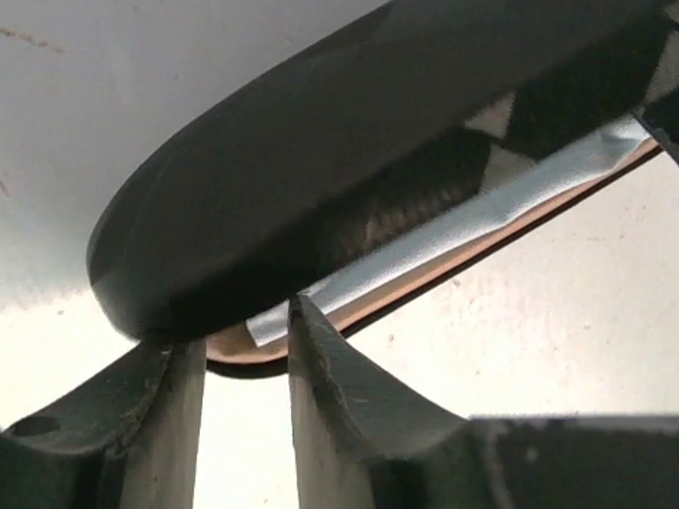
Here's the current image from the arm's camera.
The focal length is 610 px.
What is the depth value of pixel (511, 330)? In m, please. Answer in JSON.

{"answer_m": 0.220}

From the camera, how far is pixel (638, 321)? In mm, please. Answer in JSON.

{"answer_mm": 248}

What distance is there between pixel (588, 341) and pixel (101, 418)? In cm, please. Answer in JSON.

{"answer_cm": 20.7}

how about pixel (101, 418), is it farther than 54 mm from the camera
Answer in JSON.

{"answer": true}

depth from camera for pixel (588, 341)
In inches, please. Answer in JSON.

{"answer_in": 9.5}

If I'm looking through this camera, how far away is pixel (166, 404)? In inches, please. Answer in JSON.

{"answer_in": 3.3}

